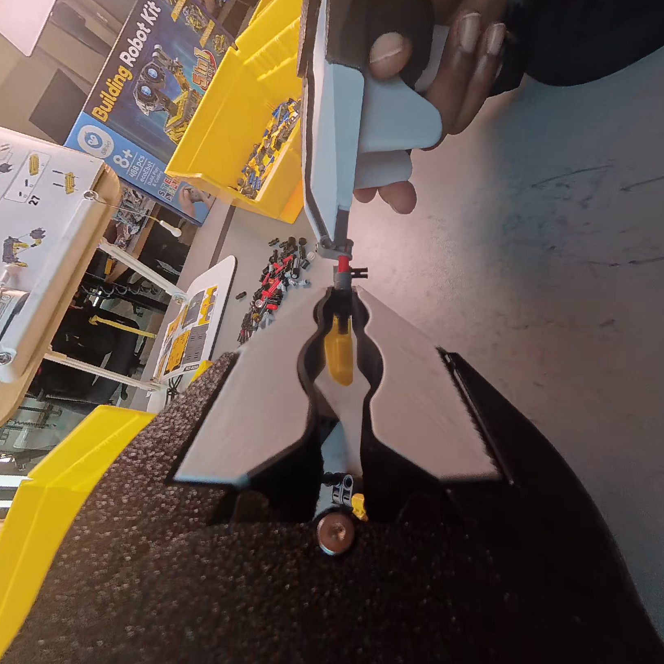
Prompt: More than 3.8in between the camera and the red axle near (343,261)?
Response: yep

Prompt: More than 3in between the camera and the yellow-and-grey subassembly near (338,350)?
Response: yep

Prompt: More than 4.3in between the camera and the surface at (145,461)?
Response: nope

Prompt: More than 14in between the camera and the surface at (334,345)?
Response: nope

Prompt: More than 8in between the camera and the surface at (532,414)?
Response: nope

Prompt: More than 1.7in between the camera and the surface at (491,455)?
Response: yep

